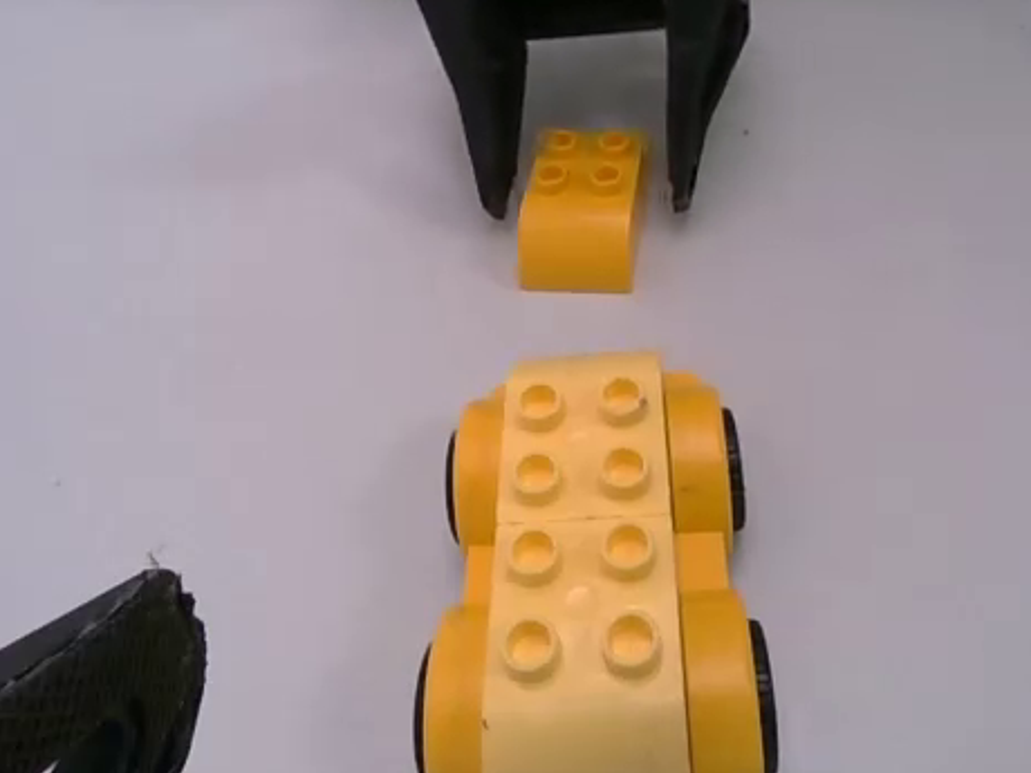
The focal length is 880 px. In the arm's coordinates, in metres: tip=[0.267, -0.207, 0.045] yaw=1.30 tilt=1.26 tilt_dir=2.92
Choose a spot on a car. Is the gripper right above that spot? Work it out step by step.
Car: at (583, 594)
Going straight down, the gripper lands at: (661, 769)
Offset right in the picture ~ -0.012 m
Offset up in the picture ~ 0.027 m
Picture right, in the arm's axes = (cos(yaw), sin(yaw)) = (cos(1.30), sin(1.30)) = (0.267, 0.964)
Picture up, in the arm's axes = (-sin(yaw), cos(yaw)) = (-0.964, 0.267)
Move = offset right * picture right + offset up * picture up = -0.012 * (0.267, 0.964) + 0.027 * (-0.964, 0.267) = (-0.029, -0.004) m
New position = tip + move = (0.267, -0.207) + (-0.029, -0.004) = (0.238, -0.211) m
Length of the move = sqrt((-0.029)**2 + (-0.004)**2) = 0.029 m
Lined up (within 0.02 m)? 0.029 >= 0.02, so no
